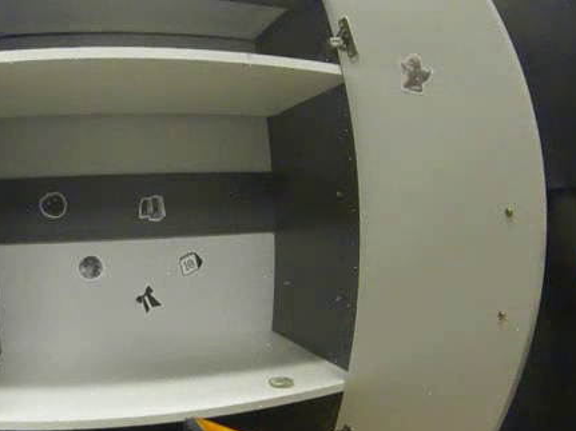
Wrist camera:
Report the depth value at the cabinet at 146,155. The camera's distance to the cabinet at 146,155 comes out to 65.4 centimetres.
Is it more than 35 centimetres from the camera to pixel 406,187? Yes.
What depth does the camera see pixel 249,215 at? In this image, the depth of pixel 249,215 is roughly 74.4 centimetres.
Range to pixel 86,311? The range from the camera to pixel 86,311 is 61.0 centimetres.
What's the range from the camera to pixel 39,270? The depth at pixel 39,270 is 57.1 centimetres.
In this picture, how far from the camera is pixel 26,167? Measured from the camera, pixel 26,167 is 55.6 centimetres away.
